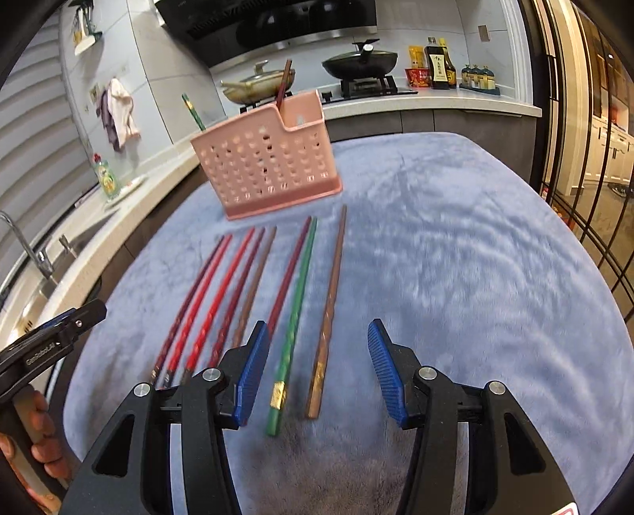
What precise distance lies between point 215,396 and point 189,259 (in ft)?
0.96

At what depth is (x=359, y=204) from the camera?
297mm

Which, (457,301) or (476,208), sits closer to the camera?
(457,301)

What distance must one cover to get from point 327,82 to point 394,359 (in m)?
1.38

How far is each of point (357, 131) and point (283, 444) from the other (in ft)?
2.71

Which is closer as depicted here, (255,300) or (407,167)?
(255,300)

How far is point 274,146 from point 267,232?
112mm

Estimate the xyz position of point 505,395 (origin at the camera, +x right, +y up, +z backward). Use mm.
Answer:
(64, -44, -57)

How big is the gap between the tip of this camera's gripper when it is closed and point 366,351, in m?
0.05

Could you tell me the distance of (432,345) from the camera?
5.83 inches

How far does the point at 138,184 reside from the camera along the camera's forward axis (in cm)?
60.6

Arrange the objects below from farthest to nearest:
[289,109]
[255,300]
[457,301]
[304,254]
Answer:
[289,109] → [304,254] → [255,300] → [457,301]

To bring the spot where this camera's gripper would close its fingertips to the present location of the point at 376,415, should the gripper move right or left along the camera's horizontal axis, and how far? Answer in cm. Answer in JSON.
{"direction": "right", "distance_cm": 3.4}

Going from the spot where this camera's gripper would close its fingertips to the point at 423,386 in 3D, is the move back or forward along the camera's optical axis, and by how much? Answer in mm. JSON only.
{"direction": "back", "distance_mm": 59}

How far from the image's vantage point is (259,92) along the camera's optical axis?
75.9cm

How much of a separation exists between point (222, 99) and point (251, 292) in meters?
1.38

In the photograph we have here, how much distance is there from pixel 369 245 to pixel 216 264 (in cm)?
18.2

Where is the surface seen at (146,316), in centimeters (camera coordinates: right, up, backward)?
(-21.9, -6.4, -25.1)

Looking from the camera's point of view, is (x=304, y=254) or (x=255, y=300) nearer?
(x=255, y=300)

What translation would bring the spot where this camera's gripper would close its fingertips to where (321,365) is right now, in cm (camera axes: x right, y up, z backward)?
(0.1, -3.2, -3.1)

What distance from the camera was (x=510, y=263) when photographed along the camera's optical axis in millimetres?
172

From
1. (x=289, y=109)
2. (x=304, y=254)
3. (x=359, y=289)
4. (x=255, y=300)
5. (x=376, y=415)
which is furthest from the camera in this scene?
(x=289, y=109)

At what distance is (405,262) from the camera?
0.21 metres

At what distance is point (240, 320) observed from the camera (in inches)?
8.10

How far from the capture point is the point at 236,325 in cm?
20.8

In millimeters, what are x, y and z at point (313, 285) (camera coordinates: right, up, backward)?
(-5, -17, -220)

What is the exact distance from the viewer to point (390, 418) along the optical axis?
0.404 ft
